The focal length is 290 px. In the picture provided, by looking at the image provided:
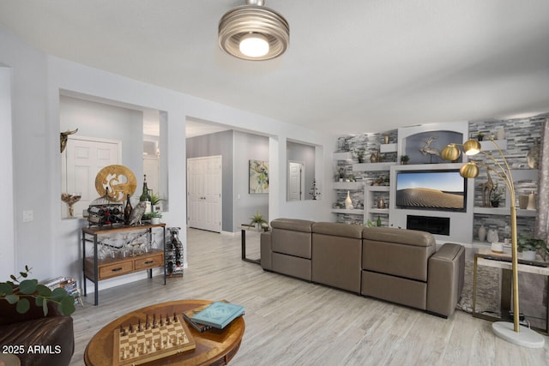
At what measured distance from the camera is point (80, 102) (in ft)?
14.3

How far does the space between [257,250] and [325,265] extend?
218 cm

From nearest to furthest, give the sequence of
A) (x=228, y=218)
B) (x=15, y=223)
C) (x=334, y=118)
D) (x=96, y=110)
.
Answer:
(x=15, y=223)
(x=96, y=110)
(x=334, y=118)
(x=228, y=218)

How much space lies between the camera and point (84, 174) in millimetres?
4578

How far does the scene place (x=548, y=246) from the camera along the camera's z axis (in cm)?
290

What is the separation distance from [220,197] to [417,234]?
17.1 feet

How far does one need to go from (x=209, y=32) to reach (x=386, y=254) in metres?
2.82

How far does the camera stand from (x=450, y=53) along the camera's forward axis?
2930mm

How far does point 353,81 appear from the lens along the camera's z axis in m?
3.76

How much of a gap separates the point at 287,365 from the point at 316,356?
0.86ft

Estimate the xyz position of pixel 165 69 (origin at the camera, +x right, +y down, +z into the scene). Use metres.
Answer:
(-1.28, -1.33, 3.41)

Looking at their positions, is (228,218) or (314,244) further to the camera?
(228,218)

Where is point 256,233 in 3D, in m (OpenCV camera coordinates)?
(-0.46, 1.26, 7.22)

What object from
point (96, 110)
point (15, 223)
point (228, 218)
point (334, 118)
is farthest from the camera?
point (228, 218)

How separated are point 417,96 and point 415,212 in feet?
10.5

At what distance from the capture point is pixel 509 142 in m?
5.94

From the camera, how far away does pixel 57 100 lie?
10.3ft

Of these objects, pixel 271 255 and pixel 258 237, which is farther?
pixel 258 237

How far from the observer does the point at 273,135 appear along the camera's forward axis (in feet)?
20.3

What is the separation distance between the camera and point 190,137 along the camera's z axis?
328 inches

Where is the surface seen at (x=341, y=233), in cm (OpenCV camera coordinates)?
(80, 60, 343)

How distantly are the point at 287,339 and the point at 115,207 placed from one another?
2567 mm
